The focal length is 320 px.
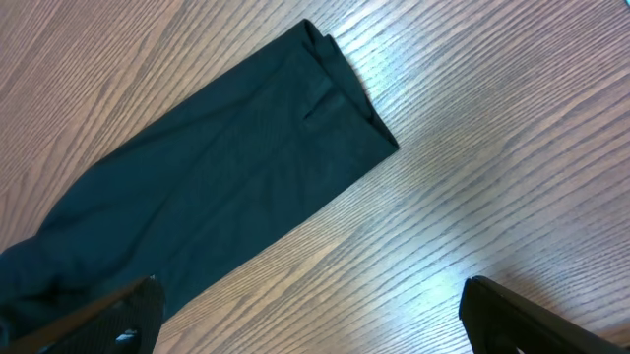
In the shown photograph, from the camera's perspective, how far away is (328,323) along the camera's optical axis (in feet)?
1.102

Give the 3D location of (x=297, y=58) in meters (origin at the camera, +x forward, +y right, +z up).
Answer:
(0.281, -0.013, 0.103)

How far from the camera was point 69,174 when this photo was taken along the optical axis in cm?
39.1

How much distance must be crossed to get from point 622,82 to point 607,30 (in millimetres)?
39

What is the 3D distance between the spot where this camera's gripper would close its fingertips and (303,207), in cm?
21.5

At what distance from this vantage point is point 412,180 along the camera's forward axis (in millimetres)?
285

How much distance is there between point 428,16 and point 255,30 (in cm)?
15.2

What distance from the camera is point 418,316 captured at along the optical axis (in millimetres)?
309

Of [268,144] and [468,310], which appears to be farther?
[268,144]

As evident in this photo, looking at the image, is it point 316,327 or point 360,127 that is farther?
point 316,327

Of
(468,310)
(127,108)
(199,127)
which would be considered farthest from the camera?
(127,108)

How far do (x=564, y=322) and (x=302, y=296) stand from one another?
0.974ft

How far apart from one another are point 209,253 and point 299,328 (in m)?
0.129

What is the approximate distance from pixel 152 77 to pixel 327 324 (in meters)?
0.321

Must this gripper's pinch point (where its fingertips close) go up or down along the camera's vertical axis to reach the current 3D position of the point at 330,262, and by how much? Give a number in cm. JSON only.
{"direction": "down", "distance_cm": 5.2}

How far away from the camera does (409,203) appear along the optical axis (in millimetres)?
290

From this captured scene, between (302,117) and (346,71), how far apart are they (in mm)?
56

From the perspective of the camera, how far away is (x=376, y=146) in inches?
10.58

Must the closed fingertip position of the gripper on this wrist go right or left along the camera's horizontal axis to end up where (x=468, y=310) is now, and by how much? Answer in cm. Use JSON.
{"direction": "right", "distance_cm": 4.6}

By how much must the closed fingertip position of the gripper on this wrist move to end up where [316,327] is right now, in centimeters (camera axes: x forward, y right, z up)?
(24.6, 0.5, -12.8)

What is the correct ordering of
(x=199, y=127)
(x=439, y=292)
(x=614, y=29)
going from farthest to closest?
1. (x=199, y=127)
2. (x=439, y=292)
3. (x=614, y=29)

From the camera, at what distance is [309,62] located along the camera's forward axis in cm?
27.6

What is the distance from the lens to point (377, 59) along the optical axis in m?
0.273

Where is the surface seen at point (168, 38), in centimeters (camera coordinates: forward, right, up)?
(32.1, -14.5, 13.9)

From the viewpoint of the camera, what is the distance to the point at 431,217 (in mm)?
287

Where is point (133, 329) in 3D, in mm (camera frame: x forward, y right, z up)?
(80, -45, -39)

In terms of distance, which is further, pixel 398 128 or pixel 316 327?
pixel 316 327
